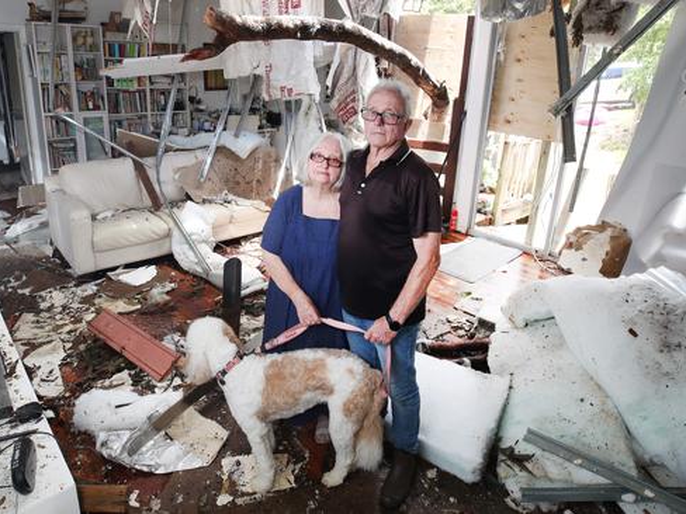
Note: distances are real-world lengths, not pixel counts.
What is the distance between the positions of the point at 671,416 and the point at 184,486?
1.95 m

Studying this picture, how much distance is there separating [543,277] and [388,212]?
10.1 ft

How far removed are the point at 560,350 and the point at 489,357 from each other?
340 millimetres

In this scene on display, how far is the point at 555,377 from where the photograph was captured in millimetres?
2258

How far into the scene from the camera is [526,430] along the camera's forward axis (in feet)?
6.99

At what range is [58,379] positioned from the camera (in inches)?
101

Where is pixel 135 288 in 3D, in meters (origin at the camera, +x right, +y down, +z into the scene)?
(-1.60, 0.24, 3.67)

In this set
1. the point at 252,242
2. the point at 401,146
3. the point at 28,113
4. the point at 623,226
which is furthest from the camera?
the point at 28,113

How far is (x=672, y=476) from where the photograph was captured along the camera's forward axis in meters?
2.02

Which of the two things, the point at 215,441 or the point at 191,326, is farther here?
the point at 215,441

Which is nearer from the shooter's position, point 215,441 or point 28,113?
point 215,441

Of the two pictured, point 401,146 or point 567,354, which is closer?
point 401,146

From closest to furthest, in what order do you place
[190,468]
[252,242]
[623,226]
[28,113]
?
[190,468] < [623,226] < [252,242] < [28,113]

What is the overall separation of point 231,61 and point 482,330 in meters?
2.72

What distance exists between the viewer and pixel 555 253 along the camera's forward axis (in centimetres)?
458

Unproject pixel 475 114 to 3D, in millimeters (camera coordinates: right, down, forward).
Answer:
(1271, -1375, 4795)

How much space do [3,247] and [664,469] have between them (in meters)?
5.02

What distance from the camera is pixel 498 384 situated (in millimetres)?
2308

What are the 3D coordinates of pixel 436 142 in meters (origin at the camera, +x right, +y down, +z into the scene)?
(0.97, -1.20, 5.18)

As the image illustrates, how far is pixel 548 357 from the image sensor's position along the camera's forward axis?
93.2 inches

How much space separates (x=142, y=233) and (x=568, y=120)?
10.3ft

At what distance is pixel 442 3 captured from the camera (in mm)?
7100

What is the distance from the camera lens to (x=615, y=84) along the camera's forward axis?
4.27 metres
